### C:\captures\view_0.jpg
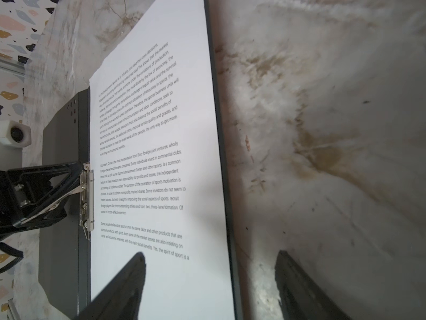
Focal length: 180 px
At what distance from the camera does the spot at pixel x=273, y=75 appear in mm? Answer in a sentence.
Along the camera's viewing axis, the spot at pixel x=273, y=75 is 104 mm out.

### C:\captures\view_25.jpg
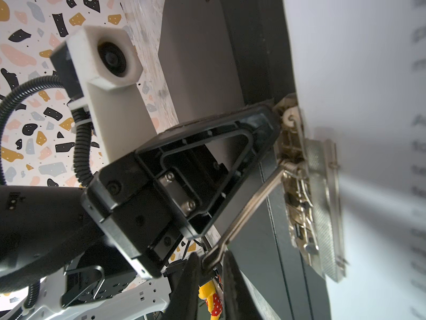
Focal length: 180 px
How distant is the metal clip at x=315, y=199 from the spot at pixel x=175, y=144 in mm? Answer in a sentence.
distance from the spot at pixel x=175, y=144 to the metal clip at x=315, y=199 is roughly 77 mm

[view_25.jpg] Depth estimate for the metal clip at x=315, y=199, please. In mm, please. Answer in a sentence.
The scene depth at the metal clip at x=315, y=199 is 88 mm.

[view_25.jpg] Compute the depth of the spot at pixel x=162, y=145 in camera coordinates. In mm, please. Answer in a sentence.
The estimated depth of the spot at pixel x=162, y=145 from the camera is 99 mm.

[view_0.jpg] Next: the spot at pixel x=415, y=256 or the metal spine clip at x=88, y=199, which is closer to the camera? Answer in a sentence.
Comparing the spot at pixel x=415, y=256 and the metal spine clip at x=88, y=199, the smaller distance from the camera belongs to the spot at pixel x=415, y=256.

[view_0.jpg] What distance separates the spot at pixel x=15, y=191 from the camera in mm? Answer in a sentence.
By my estimate, the spot at pixel x=15, y=191 is 208 mm from the camera.

